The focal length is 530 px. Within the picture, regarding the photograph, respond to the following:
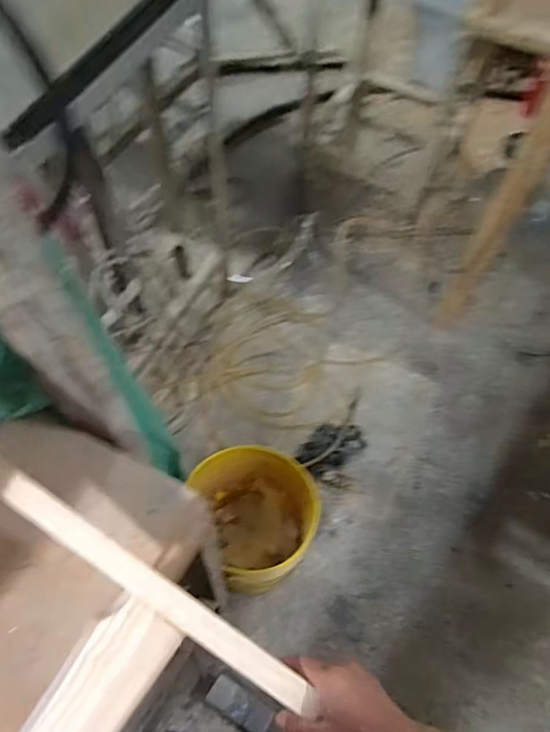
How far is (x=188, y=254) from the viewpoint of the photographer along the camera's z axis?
2.01 metres

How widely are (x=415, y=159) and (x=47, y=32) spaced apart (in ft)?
4.53

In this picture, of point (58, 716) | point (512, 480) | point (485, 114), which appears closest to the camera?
point (58, 716)

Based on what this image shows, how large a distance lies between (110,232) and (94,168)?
157 mm

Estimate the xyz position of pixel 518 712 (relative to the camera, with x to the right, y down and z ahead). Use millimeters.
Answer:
(671, 952, 1274)

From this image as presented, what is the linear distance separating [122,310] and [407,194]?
1.10m

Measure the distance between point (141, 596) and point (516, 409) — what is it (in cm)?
153.6

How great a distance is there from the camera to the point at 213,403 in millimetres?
1766

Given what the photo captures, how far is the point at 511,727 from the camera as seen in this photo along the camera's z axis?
1200mm

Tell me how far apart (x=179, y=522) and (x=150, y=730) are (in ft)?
2.98

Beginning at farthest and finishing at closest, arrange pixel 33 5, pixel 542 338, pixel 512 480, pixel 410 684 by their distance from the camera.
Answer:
pixel 542 338 → pixel 512 480 → pixel 410 684 → pixel 33 5

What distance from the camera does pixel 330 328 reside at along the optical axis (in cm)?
195.9

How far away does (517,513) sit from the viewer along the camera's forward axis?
1611 mm

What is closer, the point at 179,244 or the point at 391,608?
the point at 391,608

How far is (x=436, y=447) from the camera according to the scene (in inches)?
67.43

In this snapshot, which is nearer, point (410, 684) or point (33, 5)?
point (33, 5)

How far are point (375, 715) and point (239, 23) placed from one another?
8.245ft

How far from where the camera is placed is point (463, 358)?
1.81 m

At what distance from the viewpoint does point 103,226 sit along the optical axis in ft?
5.25

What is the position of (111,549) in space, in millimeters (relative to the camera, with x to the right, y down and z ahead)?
(-164, 186, 484)

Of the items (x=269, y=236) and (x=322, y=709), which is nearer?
(x=322, y=709)

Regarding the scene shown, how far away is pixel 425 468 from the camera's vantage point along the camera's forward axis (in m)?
1.67

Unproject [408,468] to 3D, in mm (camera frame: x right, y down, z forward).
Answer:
(423, 351, 1669)
